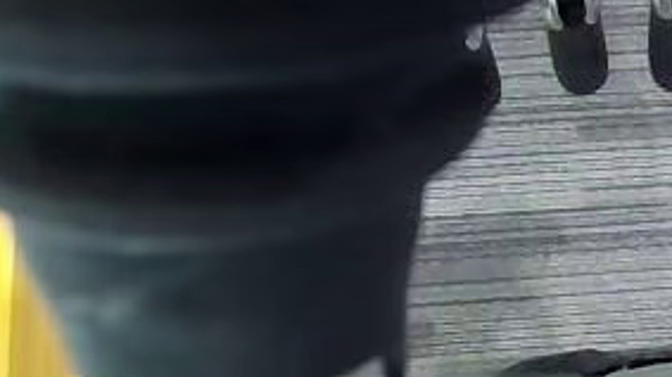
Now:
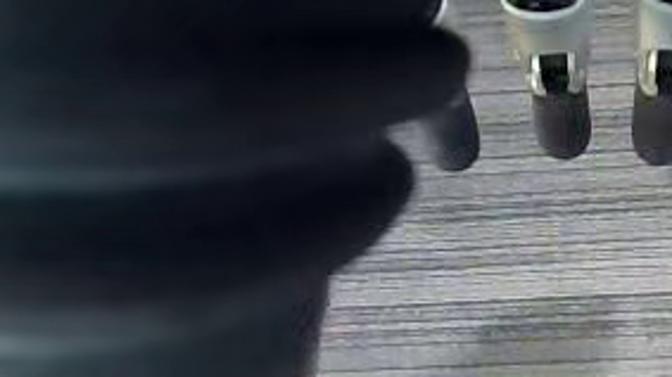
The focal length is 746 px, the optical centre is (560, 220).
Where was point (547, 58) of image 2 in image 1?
moved
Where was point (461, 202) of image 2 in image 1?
hidden
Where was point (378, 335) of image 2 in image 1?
hidden
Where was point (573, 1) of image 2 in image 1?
moved
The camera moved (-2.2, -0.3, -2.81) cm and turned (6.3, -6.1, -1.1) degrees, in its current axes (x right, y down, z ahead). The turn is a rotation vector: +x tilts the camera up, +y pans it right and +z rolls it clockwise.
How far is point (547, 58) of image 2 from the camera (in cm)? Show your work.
Same point in image 1: it moved, so can't triangulate
Depth by eye: about 20.4 cm
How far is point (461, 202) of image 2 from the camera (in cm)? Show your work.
Same point in image 1: hidden, so can't triangulate
Depth by eye: about 64.8 cm
